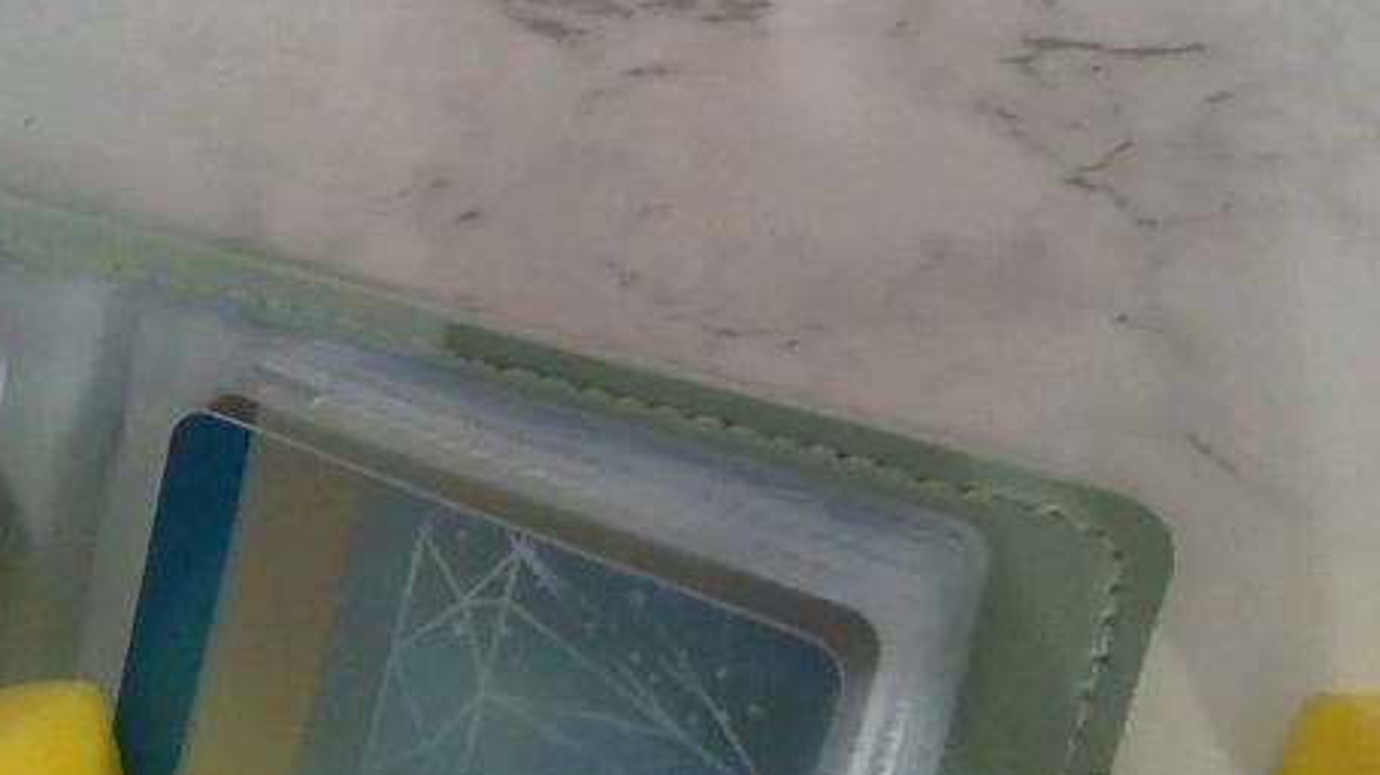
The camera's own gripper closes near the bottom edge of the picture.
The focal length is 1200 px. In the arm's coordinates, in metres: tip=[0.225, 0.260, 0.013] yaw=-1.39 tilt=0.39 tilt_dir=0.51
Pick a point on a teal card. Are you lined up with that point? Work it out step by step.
Teal card: pixel (552, 773)
Spot straight below the gripper: (709, 754)
Gap right in the picture ≈ -0.011 m
Gap up in the picture ≈ 0.001 m
Picture right, in the arm's axes = (cos(yaw), sin(yaw)) = (cos(-1.39), sin(-1.39)) = (0.180, -0.984)
Picture up, in the arm's axes = (-sin(yaw), cos(yaw)) = (0.984, 0.180)
Move = gap right × picture right + gap up × picture up = -0.011 × (0.180, -0.984) + 0.001 × (0.984, 0.180) = (-0.001, 0.011) m
Goal = tip + move = (0.225, 0.260) + (-0.001, 0.011) = (0.224, 0.271) m
Distance to move = √((-0.001)² + 0.011²) = 0.011 m
Lined up (within 0.02 m)? 0.011 < 0.02, so yes
